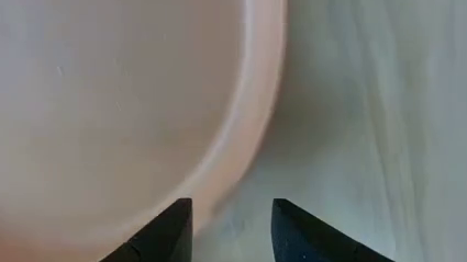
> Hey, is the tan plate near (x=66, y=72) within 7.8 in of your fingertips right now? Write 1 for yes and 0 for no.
1
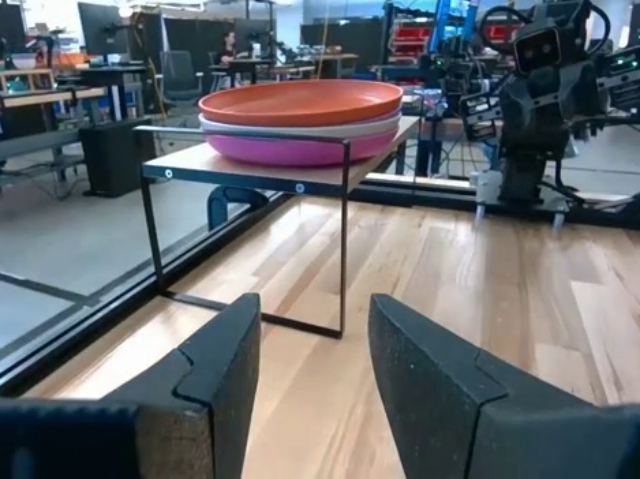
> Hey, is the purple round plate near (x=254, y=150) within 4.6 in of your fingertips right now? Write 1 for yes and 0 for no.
0
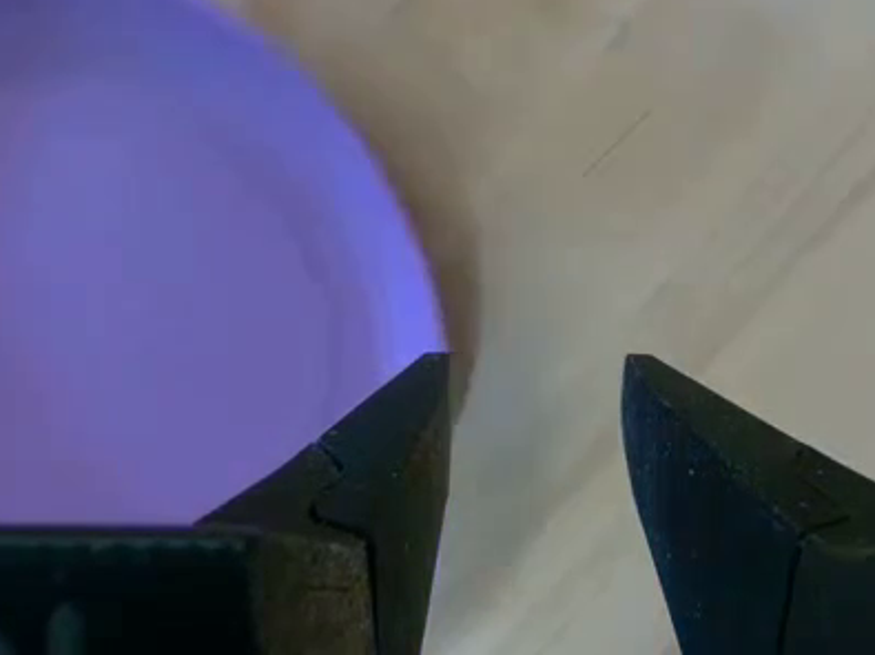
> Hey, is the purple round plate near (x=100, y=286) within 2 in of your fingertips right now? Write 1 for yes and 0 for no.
0
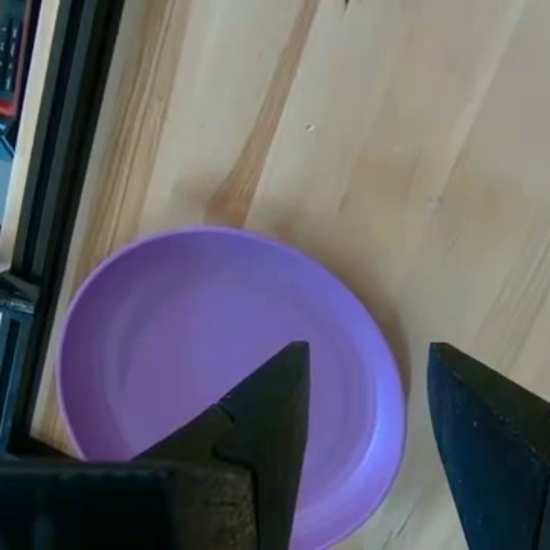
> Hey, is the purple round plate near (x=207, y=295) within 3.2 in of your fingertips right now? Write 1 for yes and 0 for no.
0
